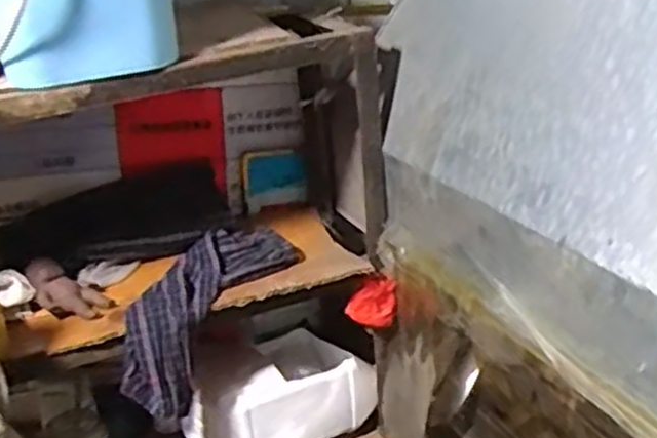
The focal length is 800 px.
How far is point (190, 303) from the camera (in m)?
0.960
